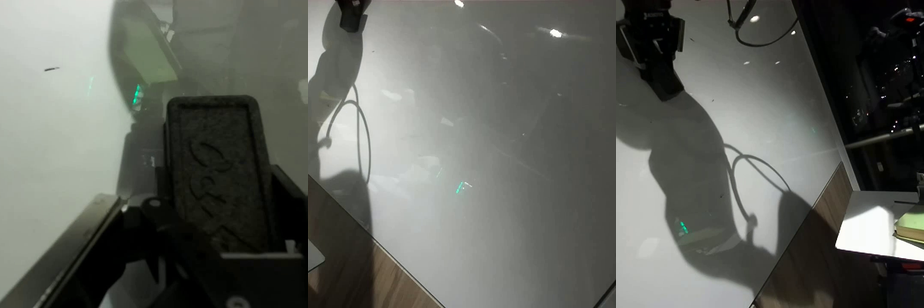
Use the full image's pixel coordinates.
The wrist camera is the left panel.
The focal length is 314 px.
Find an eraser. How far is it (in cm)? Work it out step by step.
Location: (216, 128)
Endpoints: (168, 185), (271, 166)
Span in the image = √((271 - 168)² + (185 - 166)²) = 105 px
Real span ≈ 5.1 cm
Distance = focal length · real span / span in the image = 314 · 5.1 / 105 = 15.3 cm
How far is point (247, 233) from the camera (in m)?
0.139
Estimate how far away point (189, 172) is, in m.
0.153
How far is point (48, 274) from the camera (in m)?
0.085
